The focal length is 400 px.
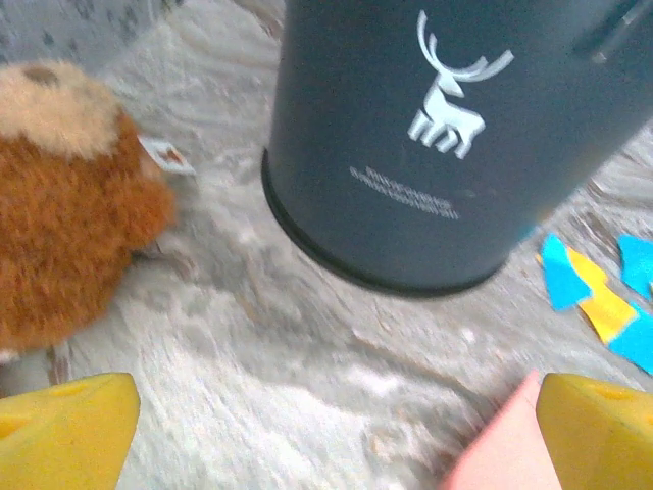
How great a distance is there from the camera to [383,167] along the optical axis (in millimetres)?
206

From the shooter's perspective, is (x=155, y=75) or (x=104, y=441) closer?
(x=104, y=441)

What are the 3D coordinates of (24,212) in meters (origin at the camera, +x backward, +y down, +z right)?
(-0.189, -0.016, -0.146)

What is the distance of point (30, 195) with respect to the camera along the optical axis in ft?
0.637

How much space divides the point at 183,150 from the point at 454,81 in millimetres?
242

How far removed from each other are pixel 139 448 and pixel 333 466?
10.6cm

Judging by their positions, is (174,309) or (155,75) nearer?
(174,309)

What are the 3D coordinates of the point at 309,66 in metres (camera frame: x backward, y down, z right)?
(-0.203, -0.091, -0.011)

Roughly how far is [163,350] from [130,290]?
48 millimetres

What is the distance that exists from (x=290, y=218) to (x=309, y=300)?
6.2 cm

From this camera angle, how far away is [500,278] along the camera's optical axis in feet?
1.062

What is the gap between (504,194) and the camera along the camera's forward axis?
0.205 m

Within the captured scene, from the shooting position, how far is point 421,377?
0.871ft

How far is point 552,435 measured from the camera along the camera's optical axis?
0.290ft

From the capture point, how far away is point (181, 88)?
1.207 feet

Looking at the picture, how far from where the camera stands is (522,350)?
29.2cm

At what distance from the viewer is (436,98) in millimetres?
167

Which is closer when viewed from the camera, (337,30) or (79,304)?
(337,30)

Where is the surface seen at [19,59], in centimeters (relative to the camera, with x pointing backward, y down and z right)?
(-31.3, -14.7, -24.6)

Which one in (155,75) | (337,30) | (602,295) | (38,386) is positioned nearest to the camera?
(337,30)

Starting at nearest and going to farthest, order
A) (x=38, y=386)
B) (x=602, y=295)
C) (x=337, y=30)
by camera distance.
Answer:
(x=337, y=30) → (x=38, y=386) → (x=602, y=295)

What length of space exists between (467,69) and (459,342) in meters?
0.194

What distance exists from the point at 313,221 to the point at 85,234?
0.134 meters
